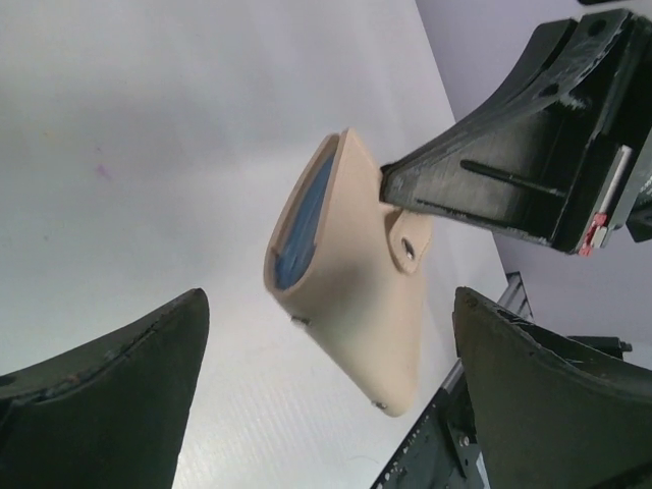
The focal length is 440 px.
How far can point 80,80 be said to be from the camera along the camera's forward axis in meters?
0.223

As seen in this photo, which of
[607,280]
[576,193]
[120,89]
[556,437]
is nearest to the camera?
[556,437]

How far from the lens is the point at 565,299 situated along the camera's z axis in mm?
711

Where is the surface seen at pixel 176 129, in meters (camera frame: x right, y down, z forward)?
(-0.089, -0.068, 0.262)

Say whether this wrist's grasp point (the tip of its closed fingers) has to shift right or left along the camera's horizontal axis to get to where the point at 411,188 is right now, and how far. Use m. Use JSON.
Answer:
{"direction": "right", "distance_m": 0.034}

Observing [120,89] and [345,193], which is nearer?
[345,193]

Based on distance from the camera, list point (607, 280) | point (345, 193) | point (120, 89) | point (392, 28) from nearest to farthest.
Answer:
point (345, 193), point (120, 89), point (392, 28), point (607, 280)

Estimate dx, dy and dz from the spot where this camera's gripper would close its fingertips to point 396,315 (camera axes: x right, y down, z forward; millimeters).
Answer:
(27, 10, 26)

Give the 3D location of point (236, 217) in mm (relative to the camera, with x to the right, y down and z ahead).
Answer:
(-57, -17, 283)

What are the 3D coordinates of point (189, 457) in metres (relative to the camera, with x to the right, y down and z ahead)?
(-0.069, 0.108, 0.221)

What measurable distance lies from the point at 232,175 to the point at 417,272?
15.1 centimetres

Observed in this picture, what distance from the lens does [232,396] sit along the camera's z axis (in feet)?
0.816

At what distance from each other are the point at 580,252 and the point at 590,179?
1.23 inches

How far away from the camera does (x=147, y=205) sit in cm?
23.5

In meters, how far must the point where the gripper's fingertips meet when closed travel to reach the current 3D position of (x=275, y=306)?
0.148

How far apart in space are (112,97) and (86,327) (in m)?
0.122

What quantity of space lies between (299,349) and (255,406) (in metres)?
0.052

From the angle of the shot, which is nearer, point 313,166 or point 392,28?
point 313,166

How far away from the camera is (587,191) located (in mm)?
183

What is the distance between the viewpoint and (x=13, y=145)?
19.2 centimetres

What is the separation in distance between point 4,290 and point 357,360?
0.144m

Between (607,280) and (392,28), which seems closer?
(392,28)

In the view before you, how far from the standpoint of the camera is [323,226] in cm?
14.2

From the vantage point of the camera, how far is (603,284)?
674 mm

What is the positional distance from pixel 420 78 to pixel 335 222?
1.708 ft

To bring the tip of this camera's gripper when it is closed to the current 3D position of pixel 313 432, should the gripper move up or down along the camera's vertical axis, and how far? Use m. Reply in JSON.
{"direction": "down", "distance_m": 0.107}

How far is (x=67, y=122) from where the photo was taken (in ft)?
0.697
